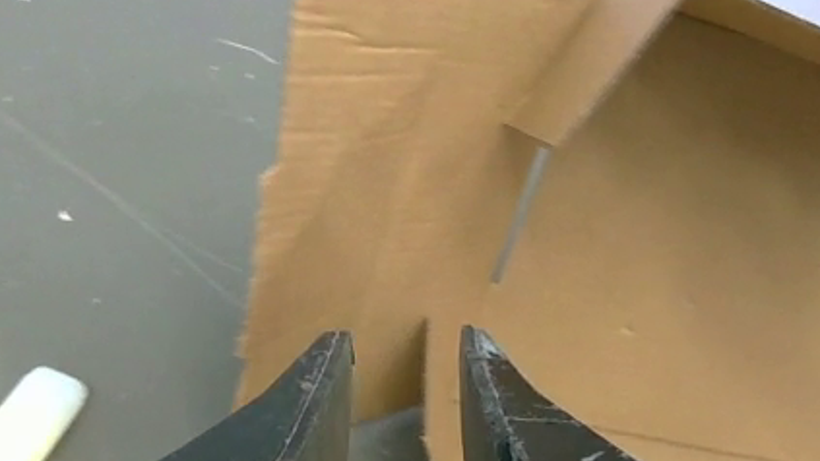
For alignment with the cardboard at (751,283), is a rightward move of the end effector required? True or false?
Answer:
true
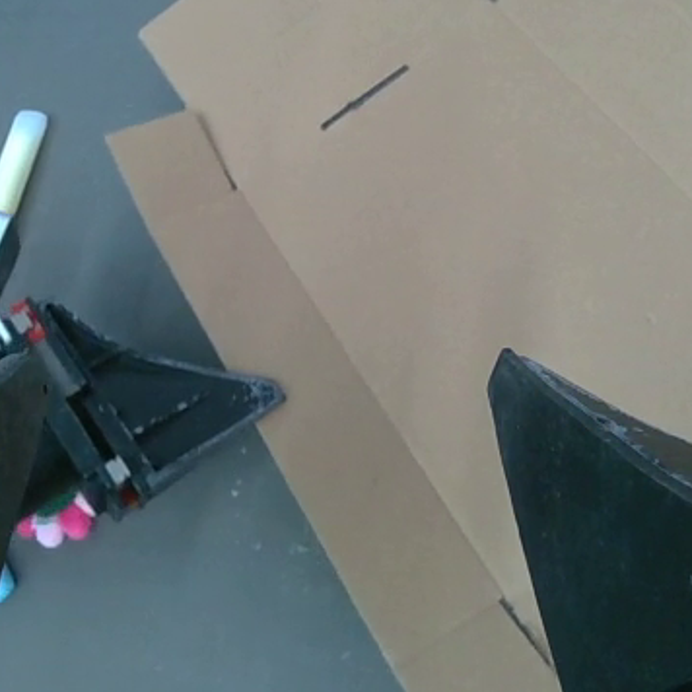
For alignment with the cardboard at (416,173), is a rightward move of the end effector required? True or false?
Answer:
true
